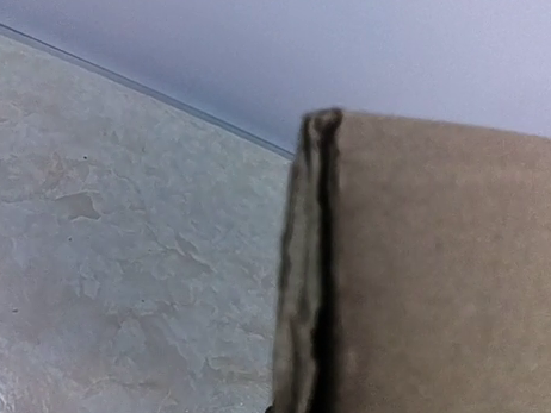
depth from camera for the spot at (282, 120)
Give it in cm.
61.5 centimetres
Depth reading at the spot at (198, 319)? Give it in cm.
36.8 centimetres
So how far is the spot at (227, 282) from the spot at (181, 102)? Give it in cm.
28.0 centimetres
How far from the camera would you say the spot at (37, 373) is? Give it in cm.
25.0 centimetres
